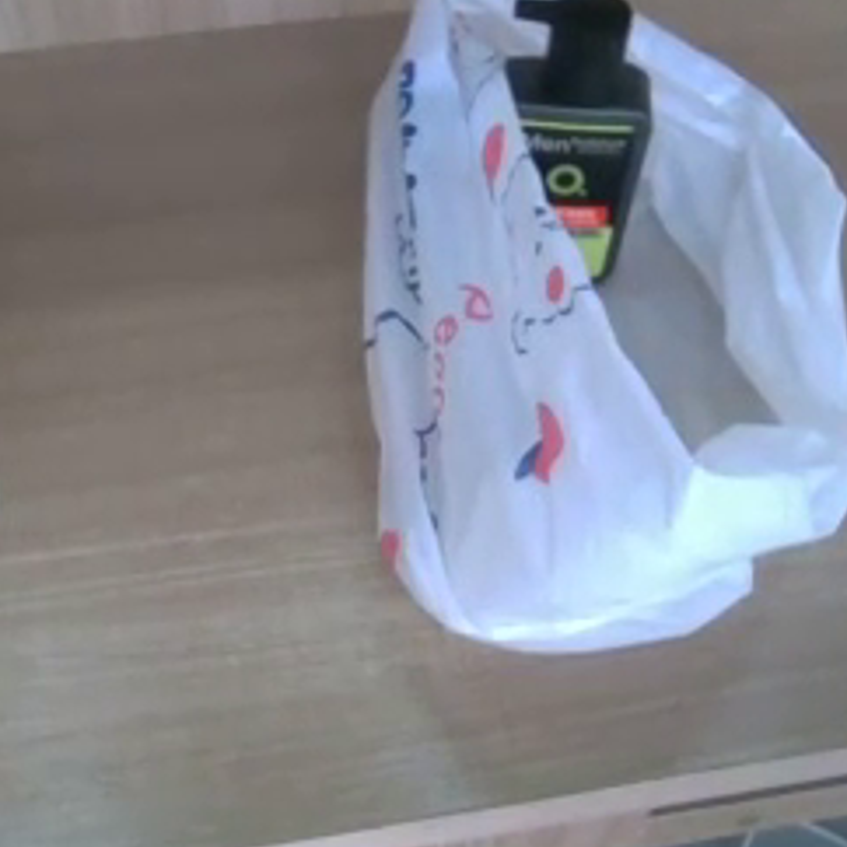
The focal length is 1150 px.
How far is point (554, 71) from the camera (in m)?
0.443
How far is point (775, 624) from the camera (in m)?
0.431
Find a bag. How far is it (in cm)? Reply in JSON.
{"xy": [610, 463], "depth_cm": 32.5}
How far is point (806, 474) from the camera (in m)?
0.328
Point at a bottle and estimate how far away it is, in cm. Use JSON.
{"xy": [579, 89], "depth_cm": 44.4}
